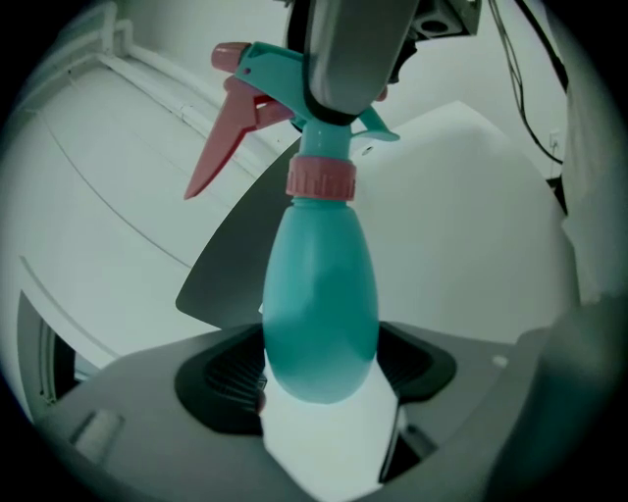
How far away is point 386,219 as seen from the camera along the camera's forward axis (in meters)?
0.30

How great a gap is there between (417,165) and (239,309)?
1.900 feet

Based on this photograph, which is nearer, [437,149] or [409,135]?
[437,149]

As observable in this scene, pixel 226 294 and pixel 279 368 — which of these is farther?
pixel 226 294

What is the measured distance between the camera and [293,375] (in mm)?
62

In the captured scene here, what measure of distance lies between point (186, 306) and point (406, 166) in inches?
25.35

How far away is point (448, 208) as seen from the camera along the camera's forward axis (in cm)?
20.0

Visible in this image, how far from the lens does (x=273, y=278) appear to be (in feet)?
0.21

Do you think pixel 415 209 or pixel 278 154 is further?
pixel 278 154

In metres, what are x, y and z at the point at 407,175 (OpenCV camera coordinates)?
(0.229, -0.187, 0.312)

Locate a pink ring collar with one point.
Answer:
[321, 179]

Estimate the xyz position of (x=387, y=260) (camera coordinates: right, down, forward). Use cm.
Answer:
(12.7, 1.7, 24.8)

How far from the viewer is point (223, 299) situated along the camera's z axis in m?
0.31

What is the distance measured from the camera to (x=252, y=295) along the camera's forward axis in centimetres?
35.7

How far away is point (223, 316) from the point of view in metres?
0.30

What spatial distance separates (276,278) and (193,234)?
2.006 feet

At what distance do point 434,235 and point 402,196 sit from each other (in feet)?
0.44

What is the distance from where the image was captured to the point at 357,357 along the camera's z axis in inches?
2.37

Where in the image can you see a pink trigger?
(221, 140)
